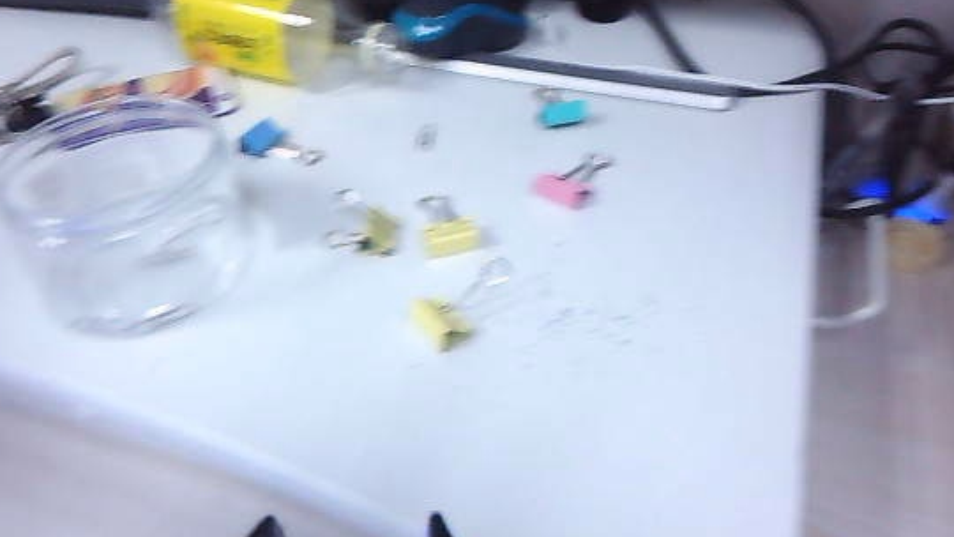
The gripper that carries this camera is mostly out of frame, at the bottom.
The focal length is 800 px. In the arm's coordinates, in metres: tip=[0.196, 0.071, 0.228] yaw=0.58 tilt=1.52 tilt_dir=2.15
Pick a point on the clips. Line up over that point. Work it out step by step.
Clips: pixel (375, 230)
Going straight down, the gripper lands: below the picture
Gap right in the picture ≈ -0.033 m
Gap up in the picture ≈ 0.265 m
Picture right, in the arm's axes = (cos(yaw), sin(yaw)) = (cos(0.58), sin(0.58)) = (0.836, 0.548)
Picture up, in the arm's axes = (-sin(yaw), cos(yaw)) = (-0.548, 0.836)
Move = gap right * picture right + gap up * picture up = -0.033 * (0.836, 0.548) + 0.265 * (-0.548, 0.836) = (-0.173, 0.203) m
Goal = tip + move = (0.196, 0.071) + (-0.173, 0.203) = (0.023, 0.274) m
Length of the move = sqrt((-0.173)^2 + 0.203^2) = 0.267 m
Lined up before the move (within 0.02 m)? 0.267 >= 0.02, so no
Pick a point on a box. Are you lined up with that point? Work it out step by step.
Box: pixel (126, 216)
Going straight down, the gripper lands: below the picture
Gap right in the picture ≈ -0.136 m
Gap up in the picture ≈ 0.230 m
Picture right, in the arm's axes = (cos(yaw), sin(yaw)) = (cos(0.58), sin(0.58)) = (0.836, 0.548)
Picture up, in the arm's axes = (-sin(yaw), cos(yaw)) = (-0.548, 0.836)
Move = gap right * picture right + gap up * picture up = -0.136 * (0.836, 0.548) + 0.230 * (-0.548, 0.836) = (-0.240, 0.118) m
Goal = tip + move = (0.196, 0.071) + (-0.240, 0.118) = (-0.044, 0.189) m
Length of the move = sqrt((-0.240)^2 + 0.118^2) = 0.267 m
Lined up (within 0.02 m)? 0.267 >= 0.02, so no
